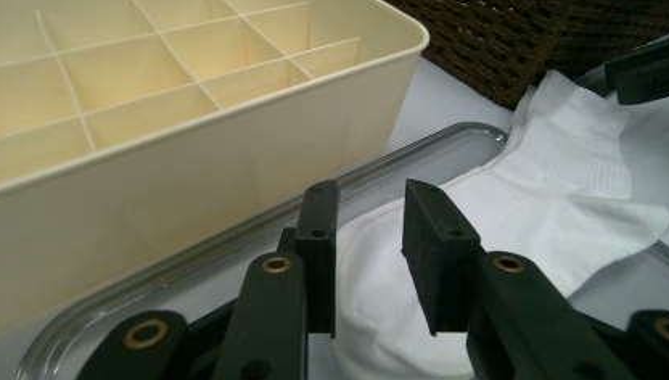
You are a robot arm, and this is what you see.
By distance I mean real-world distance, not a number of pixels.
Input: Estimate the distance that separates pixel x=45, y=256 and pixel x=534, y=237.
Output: 220 millimetres.
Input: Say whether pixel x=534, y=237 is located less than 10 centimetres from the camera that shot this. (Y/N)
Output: N.
